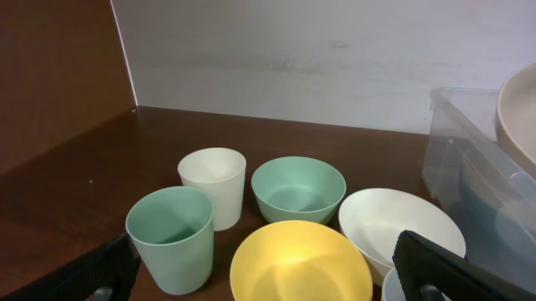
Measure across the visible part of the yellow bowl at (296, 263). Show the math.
Physical size ≈ 11.9 cm
Opposite edges: (232, 260), (364, 260)
Size in the image = 364 - 232 = 132 px
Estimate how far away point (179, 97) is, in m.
0.693
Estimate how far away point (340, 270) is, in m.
0.269
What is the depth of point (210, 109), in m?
0.686
